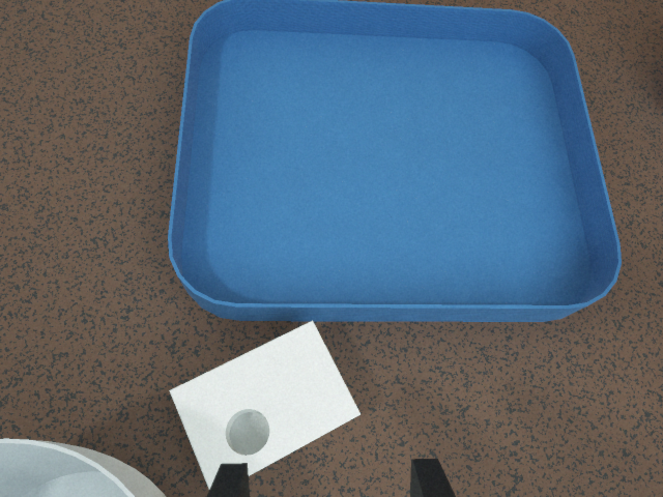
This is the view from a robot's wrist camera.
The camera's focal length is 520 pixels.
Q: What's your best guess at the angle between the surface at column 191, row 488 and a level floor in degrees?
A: 0 deg
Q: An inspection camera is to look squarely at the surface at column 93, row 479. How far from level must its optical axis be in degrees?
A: 90 deg
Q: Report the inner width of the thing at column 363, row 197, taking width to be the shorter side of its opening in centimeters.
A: 19.5 cm
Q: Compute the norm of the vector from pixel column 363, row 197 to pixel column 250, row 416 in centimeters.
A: 13.7 cm
